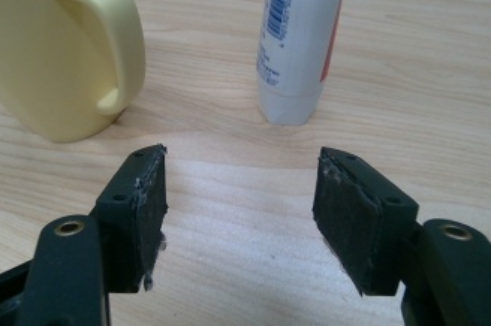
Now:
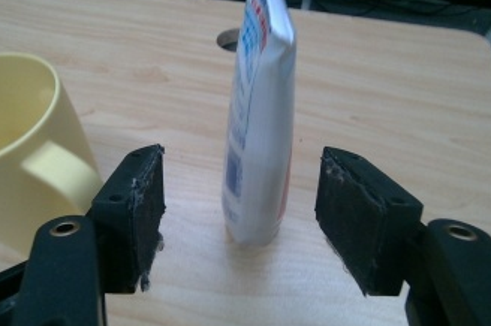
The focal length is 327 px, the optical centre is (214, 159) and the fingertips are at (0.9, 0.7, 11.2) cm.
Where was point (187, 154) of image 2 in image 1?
[213, 51]
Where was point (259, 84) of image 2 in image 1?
out of view
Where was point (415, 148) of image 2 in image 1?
[457, 40]
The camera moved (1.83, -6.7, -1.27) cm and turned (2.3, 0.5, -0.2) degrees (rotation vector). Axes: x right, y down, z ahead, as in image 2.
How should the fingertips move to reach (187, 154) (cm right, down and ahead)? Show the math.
In image 1: (213, 51)
Lens distortion: small
Without the rotation = (213, 51) rotated by (-2.3, -0.5, 0.2) degrees = (211, 65)
Shift in y = 65 − 154 = -89 px
Pixels from centre = 65 − 159 = -94 px
Depth = (focal length × move down − pixels from centre × move ahead) ÷ shift = (327 × (-6.7) − (-94) × (-1.27)) ÷ (-89) = (-2190.9 − 119.38) ÷ (-89) = -2310.28 ÷ (-89) = 26.0 cm
Right of the camera = (x − centre x) × depth ÷ focal length = (187 − 214) × 26.0 ÷ 327 = -2.1 cm
Down from the camera = (y − centre y) × depth ÷ focal length = (154 − 159) × 26.0 ÷ 327 = -0.4 cm
From the fingertips = (right, down, depth) − fingertips = (-2.1, -0.4, 26.0) − (0.9, 0.7, 11.2) = (-3.0, -1.1, 14.8) cm
Between the fingers? no
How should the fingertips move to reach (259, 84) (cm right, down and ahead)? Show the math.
In image 1: out of view, so can't triangulate
Estimated depth ≈ 11.0 cm
Right of the camera = (x − centre x) × depth ÷ focal length = (259 − 214) × 11.0 ÷ 327 = 1.5 cm
Down from the camera = (y − centre y) × depth ÷ focal length = (84 − 159) × 11.0 ÷ 327 = -2.5 cm
From the fingertips = (right, down, depth) − fingertips = (1.5, -2.5, 11.0) − (0.9, 0.7, 11.2) = (0.6, -3.2, -0.2) cm
Between the fingers? no
